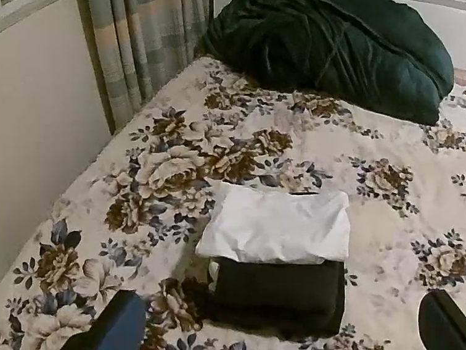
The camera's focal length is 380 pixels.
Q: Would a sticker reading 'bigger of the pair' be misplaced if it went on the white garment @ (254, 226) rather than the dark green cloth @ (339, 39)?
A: Yes.
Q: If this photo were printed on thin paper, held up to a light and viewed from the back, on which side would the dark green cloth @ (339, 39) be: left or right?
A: Left.
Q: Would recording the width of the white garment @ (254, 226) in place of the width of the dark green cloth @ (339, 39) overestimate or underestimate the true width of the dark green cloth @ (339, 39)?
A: Underestimate.
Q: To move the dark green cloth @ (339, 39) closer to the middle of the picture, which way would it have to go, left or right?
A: Left.
